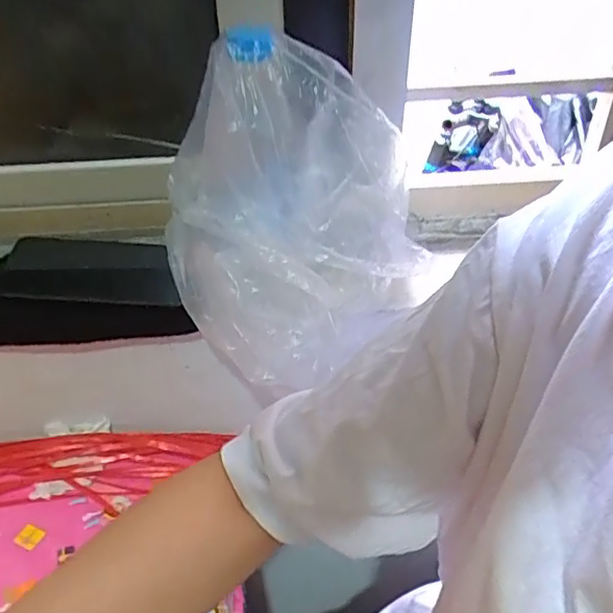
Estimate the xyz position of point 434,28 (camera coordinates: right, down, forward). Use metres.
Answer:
(0.114, -0.249, 0.523)

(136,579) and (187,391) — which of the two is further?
(187,391)

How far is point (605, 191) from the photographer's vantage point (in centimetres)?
24.1

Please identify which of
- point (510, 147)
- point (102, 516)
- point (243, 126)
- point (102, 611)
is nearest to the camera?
point (102, 611)

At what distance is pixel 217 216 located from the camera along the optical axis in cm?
42.2

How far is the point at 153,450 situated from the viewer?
542mm

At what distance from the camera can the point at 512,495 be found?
0.25 m

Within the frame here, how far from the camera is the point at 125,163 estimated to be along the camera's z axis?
1.763 feet

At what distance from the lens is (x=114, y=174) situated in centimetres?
53.6

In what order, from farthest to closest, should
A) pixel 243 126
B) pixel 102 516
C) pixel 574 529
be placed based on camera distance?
pixel 102 516, pixel 243 126, pixel 574 529

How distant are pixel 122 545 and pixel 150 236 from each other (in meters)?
0.35

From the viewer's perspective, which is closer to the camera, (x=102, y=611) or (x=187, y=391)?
(x=102, y=611)

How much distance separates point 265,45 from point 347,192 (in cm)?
11.6

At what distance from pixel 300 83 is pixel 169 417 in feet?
1.11

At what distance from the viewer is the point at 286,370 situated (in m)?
0.42

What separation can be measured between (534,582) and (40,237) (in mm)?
512

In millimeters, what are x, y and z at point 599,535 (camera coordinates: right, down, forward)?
(105, 82, 210)

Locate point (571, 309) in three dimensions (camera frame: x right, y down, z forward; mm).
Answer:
(110, 1, 241)

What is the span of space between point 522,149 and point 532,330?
129.9cm

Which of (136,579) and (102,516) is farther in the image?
(102,516)

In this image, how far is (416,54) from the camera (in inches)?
20.69

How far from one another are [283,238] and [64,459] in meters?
0.31

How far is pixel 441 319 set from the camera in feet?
0.92
